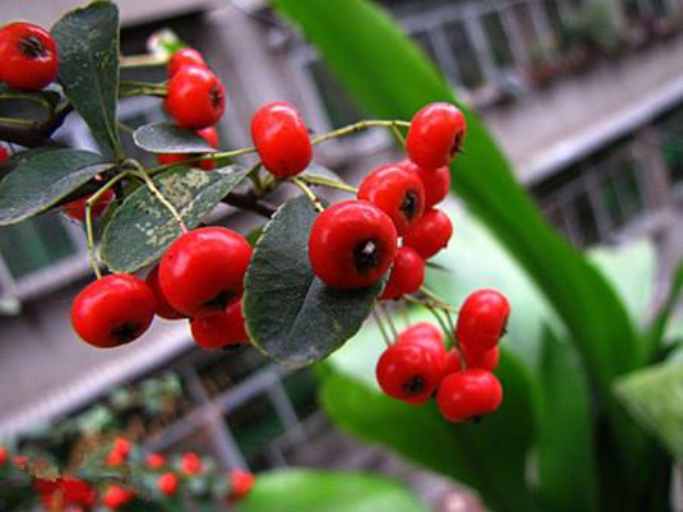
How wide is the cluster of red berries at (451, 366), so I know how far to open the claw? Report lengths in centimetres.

1.0 cm

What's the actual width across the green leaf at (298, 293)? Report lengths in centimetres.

1.0 cm

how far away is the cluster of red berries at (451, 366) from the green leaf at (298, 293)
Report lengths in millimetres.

29 mm

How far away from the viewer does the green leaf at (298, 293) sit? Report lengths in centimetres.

6.8 cm

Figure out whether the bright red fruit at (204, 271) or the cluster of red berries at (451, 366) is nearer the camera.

The bright red fruit

